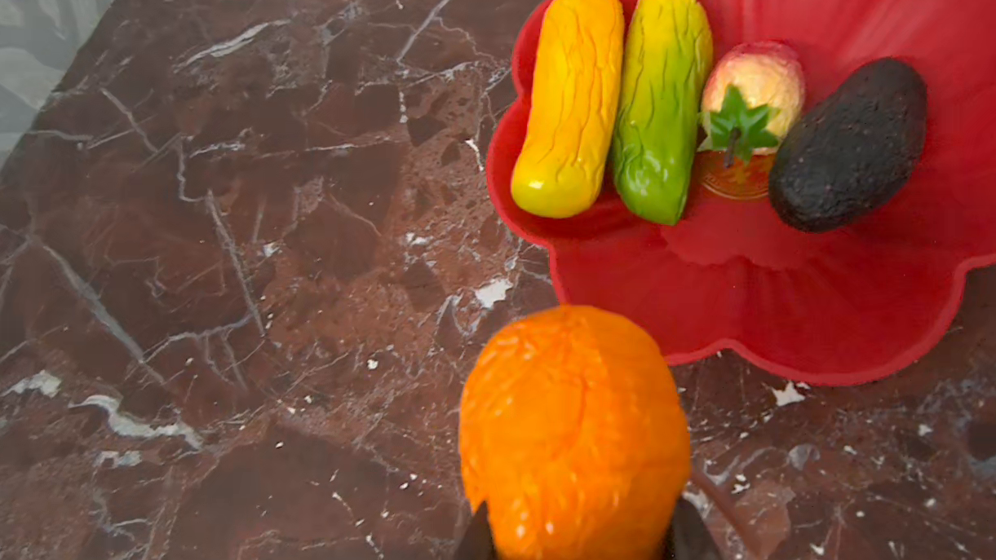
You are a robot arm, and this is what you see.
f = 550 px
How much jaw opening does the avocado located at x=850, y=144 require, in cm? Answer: 4.8 cm, roughly.
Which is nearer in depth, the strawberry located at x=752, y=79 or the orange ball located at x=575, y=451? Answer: The orange ball is nearer the lens.
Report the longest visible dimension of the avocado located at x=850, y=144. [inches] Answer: My estimate is 3.4 in.
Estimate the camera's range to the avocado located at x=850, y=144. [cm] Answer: The avocado located at x=850, y=144 sits about 22.5 cm away.
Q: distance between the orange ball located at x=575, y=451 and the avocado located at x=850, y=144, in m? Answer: Approximately 0.190 m.
